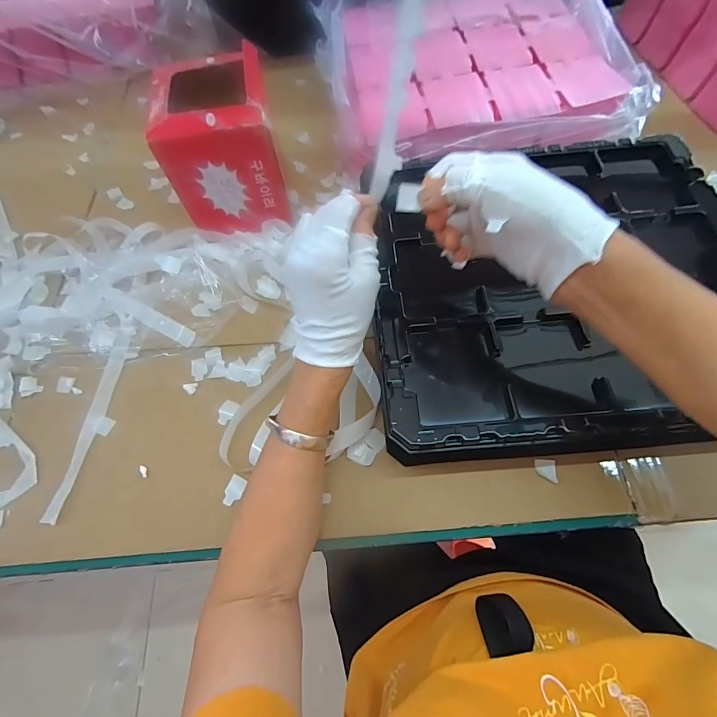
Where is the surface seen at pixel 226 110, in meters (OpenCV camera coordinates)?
(-0.136, -0.256, 0.386)

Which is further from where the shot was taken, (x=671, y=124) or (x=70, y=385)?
(x=671, y=124)

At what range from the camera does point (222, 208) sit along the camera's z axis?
462mm

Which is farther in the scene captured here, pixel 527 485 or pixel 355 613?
pixel 355 613

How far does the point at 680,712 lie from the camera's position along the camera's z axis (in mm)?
191

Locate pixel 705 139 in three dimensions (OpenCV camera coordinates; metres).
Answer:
(0.506, -0.320, 0.548)

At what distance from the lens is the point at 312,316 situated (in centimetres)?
28.8

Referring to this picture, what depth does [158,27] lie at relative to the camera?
647mm

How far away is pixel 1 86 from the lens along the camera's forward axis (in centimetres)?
66.3

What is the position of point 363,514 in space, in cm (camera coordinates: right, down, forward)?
(0.5, 14.9, 36.0)

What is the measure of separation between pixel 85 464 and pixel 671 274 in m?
0.518

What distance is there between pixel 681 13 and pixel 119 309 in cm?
90.5

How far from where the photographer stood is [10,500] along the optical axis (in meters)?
0.372

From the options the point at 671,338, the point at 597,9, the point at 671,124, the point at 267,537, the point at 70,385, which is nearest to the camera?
the point at 671,338

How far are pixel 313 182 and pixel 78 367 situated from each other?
0.393 metres

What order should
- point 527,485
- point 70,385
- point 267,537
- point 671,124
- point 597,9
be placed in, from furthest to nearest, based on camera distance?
point 671,124, point 597,9, point 70,385, point 527,485, point 267,537

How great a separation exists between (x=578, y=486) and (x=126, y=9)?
953 millimetres

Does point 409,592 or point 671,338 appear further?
point 409,592

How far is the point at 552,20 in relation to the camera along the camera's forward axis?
528 mm

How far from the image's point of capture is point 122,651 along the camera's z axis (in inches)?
36.59

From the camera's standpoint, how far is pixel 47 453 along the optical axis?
1.287 ft

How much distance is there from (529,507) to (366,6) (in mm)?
707

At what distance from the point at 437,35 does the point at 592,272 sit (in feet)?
1.666
